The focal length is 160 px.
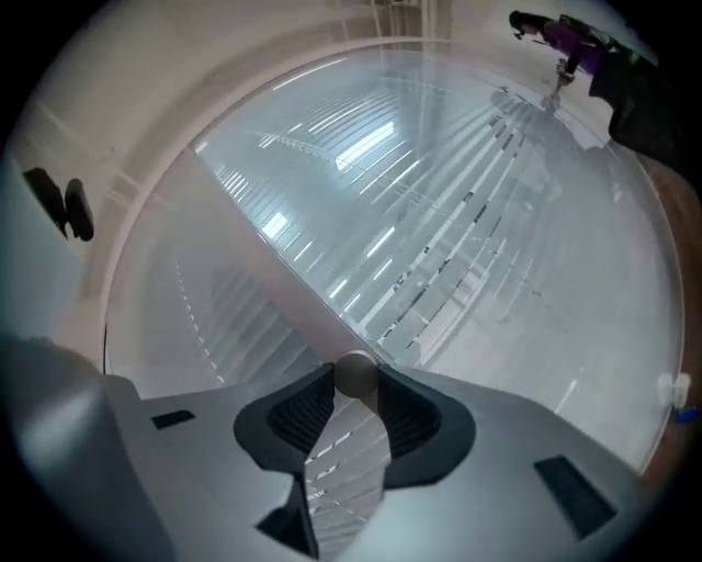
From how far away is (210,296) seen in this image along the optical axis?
177 millimetres

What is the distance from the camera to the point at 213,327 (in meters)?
0.172
